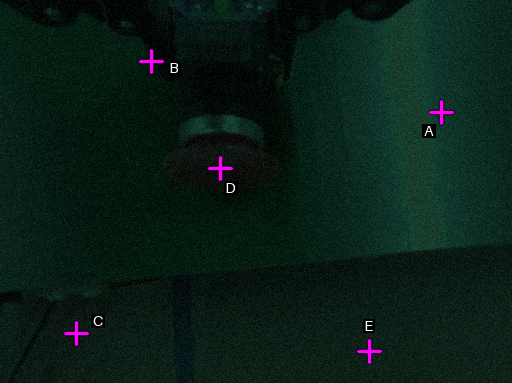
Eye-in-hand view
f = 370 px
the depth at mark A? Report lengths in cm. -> 15.6
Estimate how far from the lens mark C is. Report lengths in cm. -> 20.7
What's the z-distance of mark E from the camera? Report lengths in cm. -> 20.3
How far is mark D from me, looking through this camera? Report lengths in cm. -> 12.7
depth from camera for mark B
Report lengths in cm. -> 16.2
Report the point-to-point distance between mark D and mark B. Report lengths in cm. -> 6.8
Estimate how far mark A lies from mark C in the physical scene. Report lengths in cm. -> 21.7
